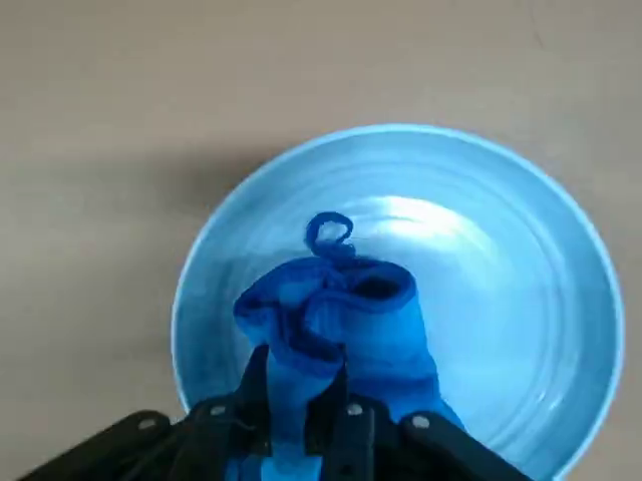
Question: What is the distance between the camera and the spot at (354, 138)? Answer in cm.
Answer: 15.8

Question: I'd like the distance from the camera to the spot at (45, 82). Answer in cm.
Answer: 18.0

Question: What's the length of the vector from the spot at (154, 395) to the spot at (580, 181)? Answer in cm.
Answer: 23.7

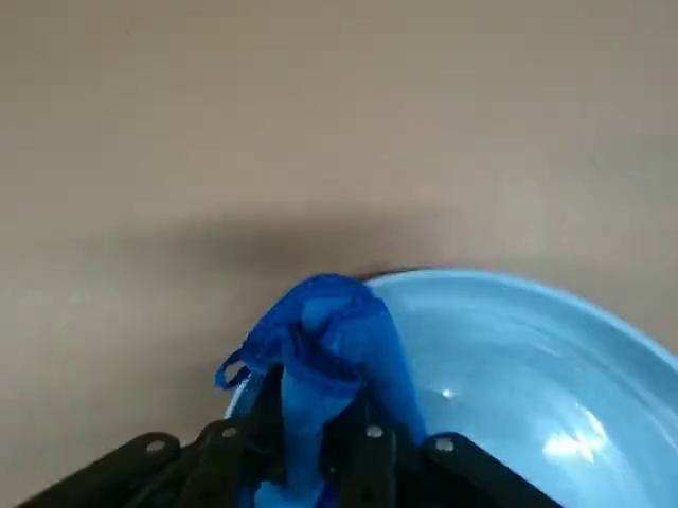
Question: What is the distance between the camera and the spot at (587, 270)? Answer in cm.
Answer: 17.2

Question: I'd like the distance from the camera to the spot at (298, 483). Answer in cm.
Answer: 11.2

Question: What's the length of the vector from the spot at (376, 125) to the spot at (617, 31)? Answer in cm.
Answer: 10.5

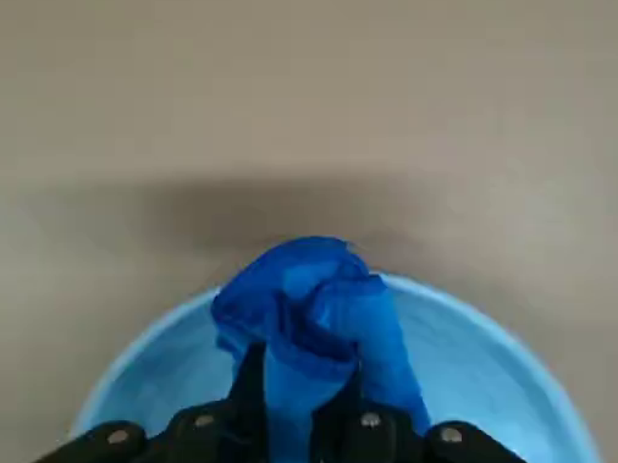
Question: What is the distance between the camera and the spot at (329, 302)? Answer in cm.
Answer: 13.5

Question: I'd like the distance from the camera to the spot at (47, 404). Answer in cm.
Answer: 20.2

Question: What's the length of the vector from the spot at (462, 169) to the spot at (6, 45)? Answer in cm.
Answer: 19.3

